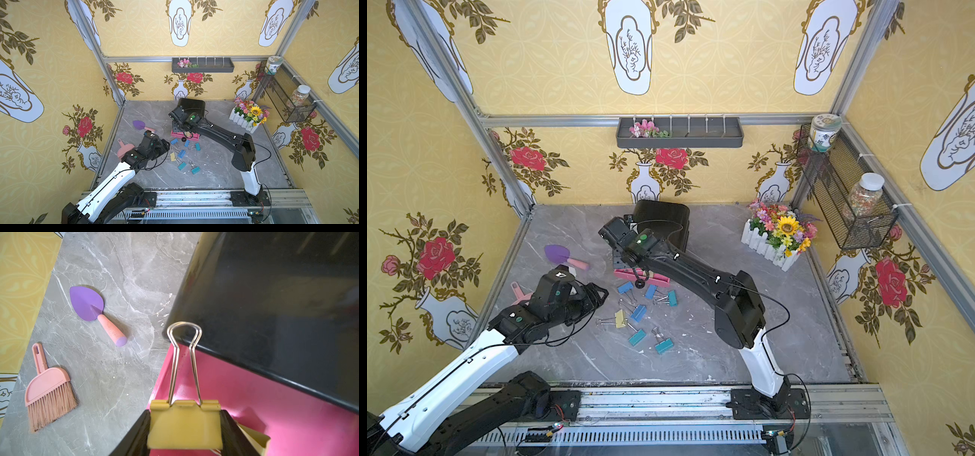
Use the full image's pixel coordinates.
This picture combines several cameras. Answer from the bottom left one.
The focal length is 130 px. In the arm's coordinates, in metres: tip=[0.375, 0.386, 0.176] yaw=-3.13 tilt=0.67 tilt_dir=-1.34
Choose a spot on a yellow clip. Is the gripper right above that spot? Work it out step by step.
Yellow clip: pixel (184, 422)
Where the gripper would land: (184, 416)
Offset right in the image ≈ 0.002 m
Offset up in the image ≈ 0.000 m
Image right, in the arm's axes = (cos(yaw), sin(yaw)) = (cos(-3.13), sin(-3.13)) = (-1.000, -0.012)
Image up, in the arm's axes = (-sin(yaw), cos(yaw)) = (0.012, -1.000)
Move = offset right × image right + offset up × image up = 0.002 × (-1.000, -0.012) + 0.000 × (0.012, -1.000) = (-0.002, 0.000) m
Goal = tip + move = (0.375, 0.386) + (-0.002, 0.000) = (0.373, 0.386) m
Length of the move = √((-0.002)² + 0.000²) = 0.002 m
Lined up (within 0.02 m)? 0.002 < 0.02, so yes
